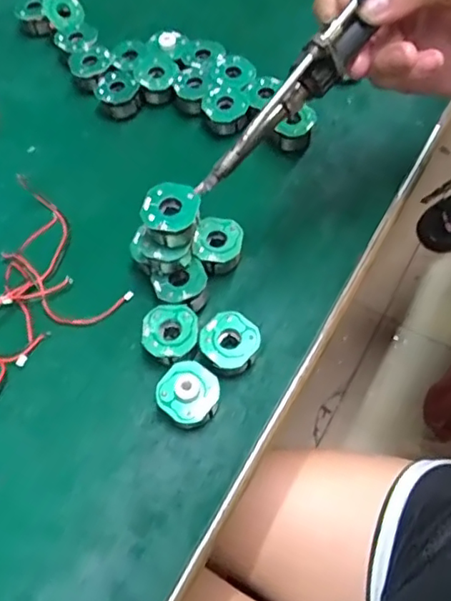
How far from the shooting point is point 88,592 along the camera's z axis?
0.281 m

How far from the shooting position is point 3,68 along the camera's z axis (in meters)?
0.470

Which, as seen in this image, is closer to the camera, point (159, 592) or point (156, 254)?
point (159, 592)

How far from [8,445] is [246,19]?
61.2 centimetres

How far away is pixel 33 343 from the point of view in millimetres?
337

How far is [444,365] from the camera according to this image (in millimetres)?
1175

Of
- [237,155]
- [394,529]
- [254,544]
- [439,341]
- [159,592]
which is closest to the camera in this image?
[237,155]

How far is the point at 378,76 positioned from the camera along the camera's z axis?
0.276 m

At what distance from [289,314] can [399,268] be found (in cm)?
99.3

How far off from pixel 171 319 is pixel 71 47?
0.822ft

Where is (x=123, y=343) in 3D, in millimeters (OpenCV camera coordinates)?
(-60, 25, 336)

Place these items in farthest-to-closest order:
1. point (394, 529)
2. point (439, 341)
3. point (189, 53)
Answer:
point (439, 341), point (394, 529), point (189, 53)

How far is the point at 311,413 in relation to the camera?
3.620 ft

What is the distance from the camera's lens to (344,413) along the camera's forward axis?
1.090 m

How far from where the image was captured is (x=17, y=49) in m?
0.476

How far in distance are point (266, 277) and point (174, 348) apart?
7.9 cm

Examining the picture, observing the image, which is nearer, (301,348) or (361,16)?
(361,16)

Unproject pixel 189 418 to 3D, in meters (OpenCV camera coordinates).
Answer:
(-0.019, 0.060, 0.293)

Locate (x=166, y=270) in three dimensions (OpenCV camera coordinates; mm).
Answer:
(-34, -17, 328)

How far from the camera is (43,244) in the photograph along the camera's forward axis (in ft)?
1.209

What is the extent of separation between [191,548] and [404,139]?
0.973 ft

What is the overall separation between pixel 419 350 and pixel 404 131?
2.832 ft

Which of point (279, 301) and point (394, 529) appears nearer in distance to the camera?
point (279, 301)
